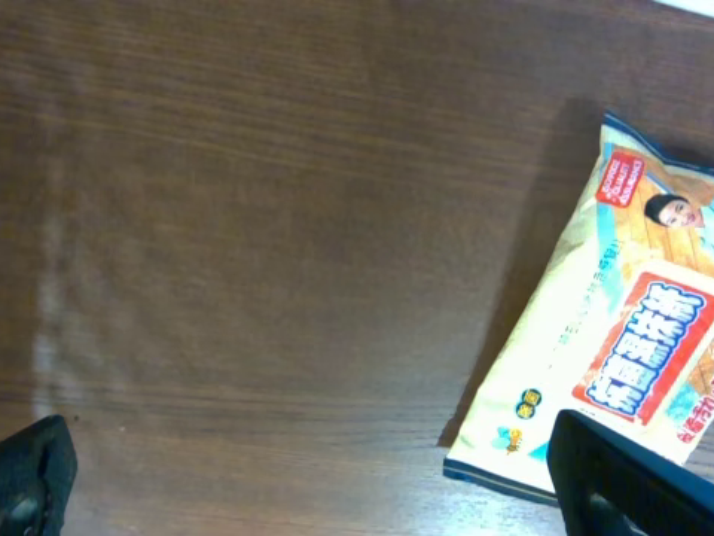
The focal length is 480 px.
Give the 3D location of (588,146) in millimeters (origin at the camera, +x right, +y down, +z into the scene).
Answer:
(136, -72, 296)

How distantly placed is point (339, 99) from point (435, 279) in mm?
120

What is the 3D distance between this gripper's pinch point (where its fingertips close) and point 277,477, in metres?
0.244

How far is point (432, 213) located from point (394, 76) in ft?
0.265

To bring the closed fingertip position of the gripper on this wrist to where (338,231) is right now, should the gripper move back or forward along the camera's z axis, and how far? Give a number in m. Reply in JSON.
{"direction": "forward", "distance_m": 0.192}

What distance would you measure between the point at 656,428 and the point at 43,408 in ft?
1.208

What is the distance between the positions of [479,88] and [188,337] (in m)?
0.225

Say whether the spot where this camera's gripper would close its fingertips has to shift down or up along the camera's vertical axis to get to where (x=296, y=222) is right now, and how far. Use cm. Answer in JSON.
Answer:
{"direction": "up", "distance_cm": 6.1}

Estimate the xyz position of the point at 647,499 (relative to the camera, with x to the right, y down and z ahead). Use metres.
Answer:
(0.041, 0.033, 0.072)

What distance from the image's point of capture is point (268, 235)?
282 millimetres

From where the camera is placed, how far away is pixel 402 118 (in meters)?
0.280

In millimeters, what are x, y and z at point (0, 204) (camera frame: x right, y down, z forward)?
(-204, -36, 259)

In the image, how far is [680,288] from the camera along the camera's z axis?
0.279m

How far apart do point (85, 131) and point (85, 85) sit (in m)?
0.025

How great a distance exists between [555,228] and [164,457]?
0.284 m

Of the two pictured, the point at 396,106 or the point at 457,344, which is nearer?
the point at 396,106

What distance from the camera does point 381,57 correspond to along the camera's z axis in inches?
10.70

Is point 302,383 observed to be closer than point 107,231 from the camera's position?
No

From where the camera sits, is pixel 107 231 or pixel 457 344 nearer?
pixel 107 231

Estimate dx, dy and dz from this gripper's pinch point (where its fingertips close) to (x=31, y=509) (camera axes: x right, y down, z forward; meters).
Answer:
(-0.047, 0.008, -0.017)

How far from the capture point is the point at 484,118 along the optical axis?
0.937 ft

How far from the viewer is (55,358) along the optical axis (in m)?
0.278

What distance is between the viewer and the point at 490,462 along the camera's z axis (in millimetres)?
308

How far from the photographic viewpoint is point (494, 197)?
295 millimetres

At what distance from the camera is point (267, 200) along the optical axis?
278 mm
